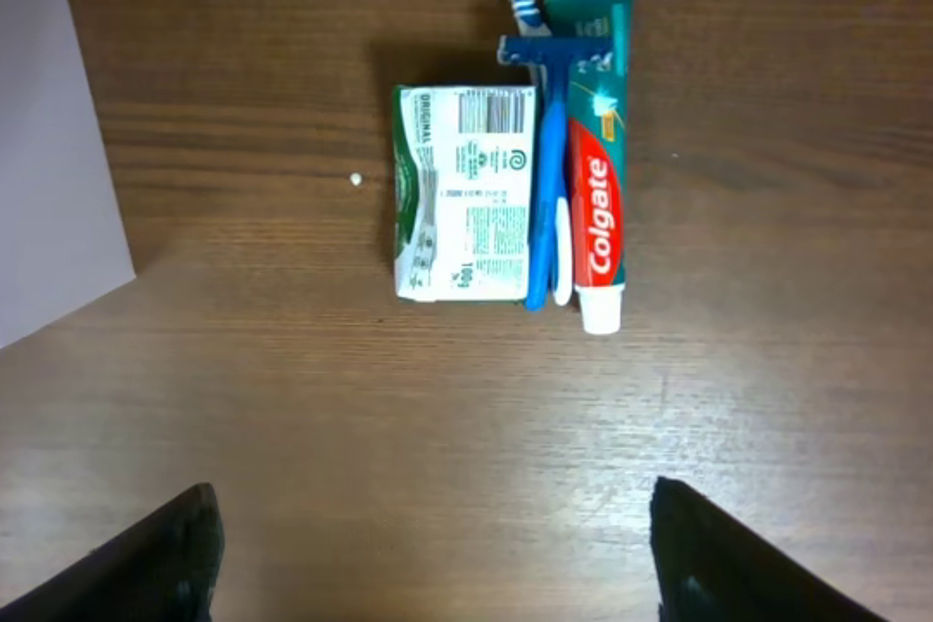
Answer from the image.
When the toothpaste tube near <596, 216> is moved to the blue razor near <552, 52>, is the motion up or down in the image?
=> up
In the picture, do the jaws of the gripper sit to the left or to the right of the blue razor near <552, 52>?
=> left
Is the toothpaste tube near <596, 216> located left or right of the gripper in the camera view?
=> right
